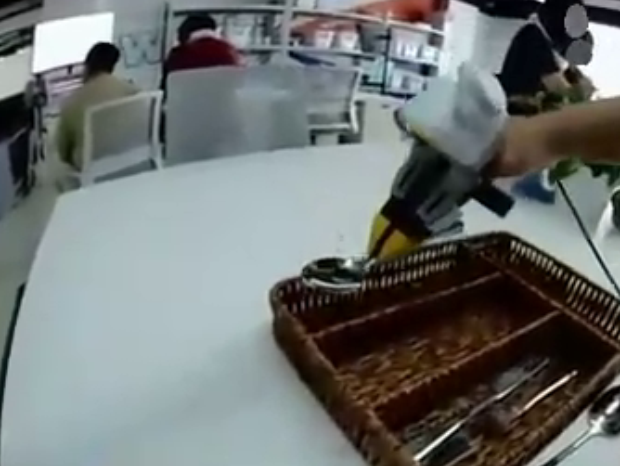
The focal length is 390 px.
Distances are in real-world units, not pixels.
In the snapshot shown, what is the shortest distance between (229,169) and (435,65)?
5.210m

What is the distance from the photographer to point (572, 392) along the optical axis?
0.916 feet

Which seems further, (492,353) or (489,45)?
(489,45)

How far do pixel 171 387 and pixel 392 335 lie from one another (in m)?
0.209

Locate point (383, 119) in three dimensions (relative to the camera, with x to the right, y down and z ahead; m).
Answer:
(0.527, -0.885, 2.907)

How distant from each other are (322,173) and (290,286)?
537 mm

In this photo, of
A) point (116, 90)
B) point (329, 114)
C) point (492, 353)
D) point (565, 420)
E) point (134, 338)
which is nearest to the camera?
point (565, 420)

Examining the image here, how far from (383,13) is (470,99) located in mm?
5241

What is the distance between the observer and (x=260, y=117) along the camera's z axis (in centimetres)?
118.6

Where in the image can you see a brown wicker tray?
(340, 355)

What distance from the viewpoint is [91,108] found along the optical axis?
154.8 cm

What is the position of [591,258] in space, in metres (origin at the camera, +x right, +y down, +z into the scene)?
(0.482, 0.028, 0.551)

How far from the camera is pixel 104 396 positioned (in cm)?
29.3

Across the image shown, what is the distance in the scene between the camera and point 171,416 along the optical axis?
27.6 cm

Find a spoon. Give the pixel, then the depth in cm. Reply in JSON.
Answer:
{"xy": [572, 444], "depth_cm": 23.1}

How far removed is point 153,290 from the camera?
1.468ft

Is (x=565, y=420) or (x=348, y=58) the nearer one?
(x=565, y=420)

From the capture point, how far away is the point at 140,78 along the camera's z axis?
3.985 m

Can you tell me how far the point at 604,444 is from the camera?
0.226m
